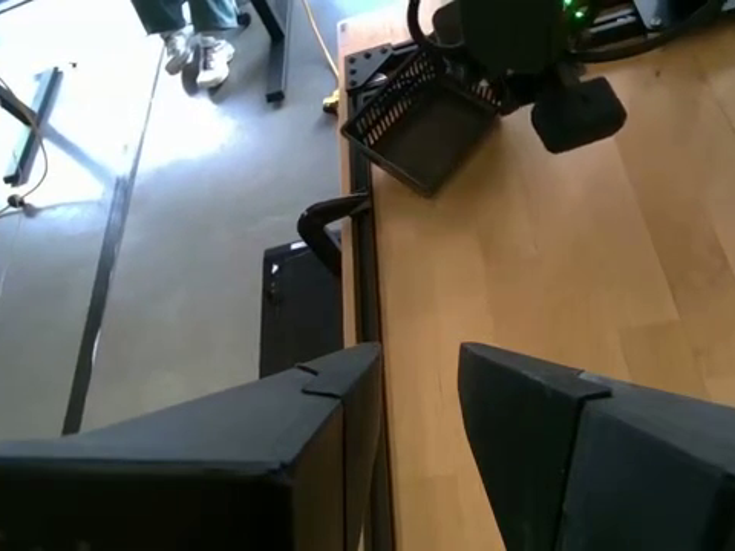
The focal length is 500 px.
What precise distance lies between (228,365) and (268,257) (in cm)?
73.8

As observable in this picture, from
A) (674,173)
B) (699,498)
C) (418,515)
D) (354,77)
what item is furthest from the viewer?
(354,77)

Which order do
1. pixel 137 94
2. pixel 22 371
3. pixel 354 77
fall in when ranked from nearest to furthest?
1. pixel 354 77
2. pixel 22 371
3. pixel 137 94

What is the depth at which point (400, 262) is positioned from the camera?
49.6 centimetres

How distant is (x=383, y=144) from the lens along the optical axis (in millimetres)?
563

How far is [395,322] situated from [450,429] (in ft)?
0.365

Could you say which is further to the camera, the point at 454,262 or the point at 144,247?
the point at 144,247

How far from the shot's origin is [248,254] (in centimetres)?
184.3

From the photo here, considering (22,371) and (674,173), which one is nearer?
(674,173)

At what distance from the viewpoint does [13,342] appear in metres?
2.064

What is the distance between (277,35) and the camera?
7.277ft

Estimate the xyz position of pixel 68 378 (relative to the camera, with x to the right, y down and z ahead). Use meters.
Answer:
(-1.125, 0.389, 1.862)

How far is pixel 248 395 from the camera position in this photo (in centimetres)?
6.4

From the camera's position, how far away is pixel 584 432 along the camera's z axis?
0.200 feet

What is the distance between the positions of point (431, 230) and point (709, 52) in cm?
33.0

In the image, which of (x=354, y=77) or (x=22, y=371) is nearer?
(x=354, y=77)

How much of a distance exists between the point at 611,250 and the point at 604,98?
0.444 ft

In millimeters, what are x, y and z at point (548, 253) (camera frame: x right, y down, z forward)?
(165, -20, 448)

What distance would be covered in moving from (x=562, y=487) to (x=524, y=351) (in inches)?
14.40

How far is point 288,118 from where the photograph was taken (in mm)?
2120

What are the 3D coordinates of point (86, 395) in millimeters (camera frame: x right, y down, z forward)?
(-1016, 435, 1790)

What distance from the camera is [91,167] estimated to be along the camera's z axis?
2445 millimetres

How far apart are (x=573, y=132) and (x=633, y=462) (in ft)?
1.152
